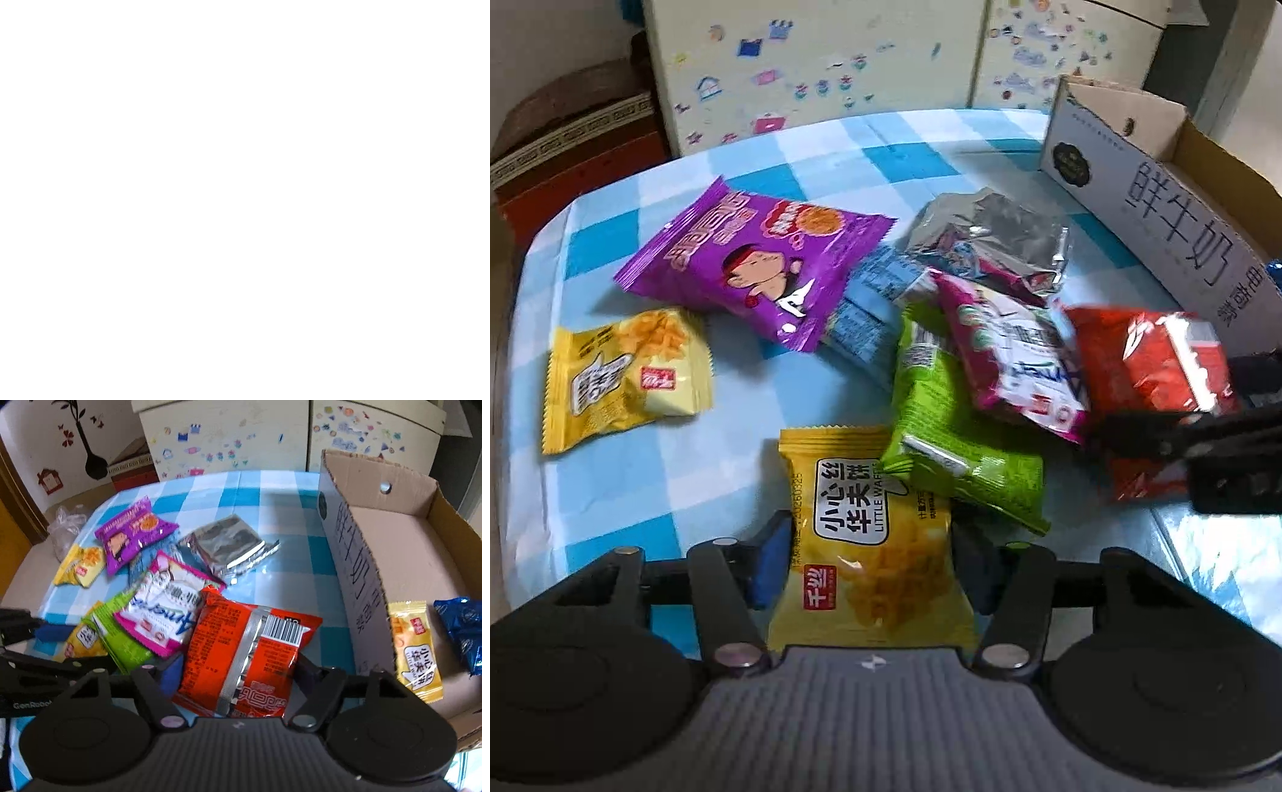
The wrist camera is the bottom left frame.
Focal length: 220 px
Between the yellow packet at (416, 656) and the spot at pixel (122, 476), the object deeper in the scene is the spot at pixel (122, 476).
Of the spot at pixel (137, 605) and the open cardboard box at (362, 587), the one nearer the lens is the open cardboard box at (362, 587).
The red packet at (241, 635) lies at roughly 5.0 inches from the camera.
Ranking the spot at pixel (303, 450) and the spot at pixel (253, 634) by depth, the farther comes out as the spot at pixel (303, 450).
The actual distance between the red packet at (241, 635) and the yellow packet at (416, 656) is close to 5.0 inches.
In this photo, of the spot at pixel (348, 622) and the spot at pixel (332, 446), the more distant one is the spot at pixel (332, 446).
